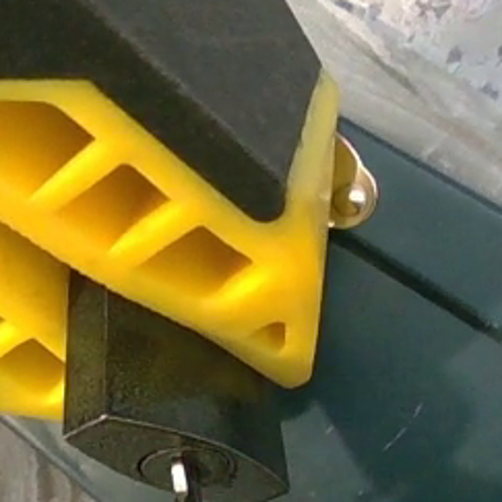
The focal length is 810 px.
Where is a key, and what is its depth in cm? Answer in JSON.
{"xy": [180, 496], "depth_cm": 9.1}
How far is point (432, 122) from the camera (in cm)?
44.4
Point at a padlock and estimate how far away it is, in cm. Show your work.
Pixel: (174, 428)
Edges: (132, 477), (202, 337)
Size in pixels = sqrt((202 - 132)**2 + (477 - 337)**2) = 157 px
Physical size ~ 1.9 cm
Distance from the camera = focal length * physical size / size in pixels = 810 * 1.9 / 157 = 9.8 cm
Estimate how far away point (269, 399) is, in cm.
10.9
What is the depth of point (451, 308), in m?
0.124
